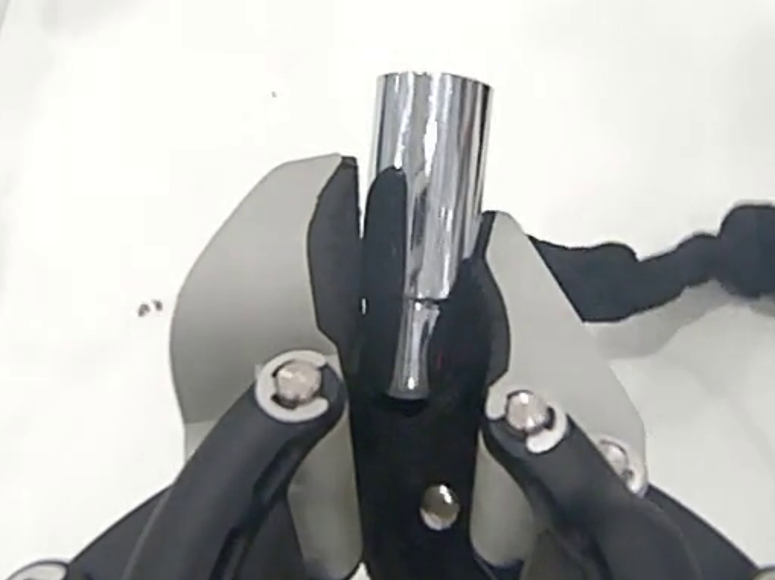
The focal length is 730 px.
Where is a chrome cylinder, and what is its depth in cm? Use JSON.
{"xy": [431, 121], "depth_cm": 11.1}
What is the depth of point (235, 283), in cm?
10.0
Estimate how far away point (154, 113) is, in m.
0.316
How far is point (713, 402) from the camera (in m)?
0.204
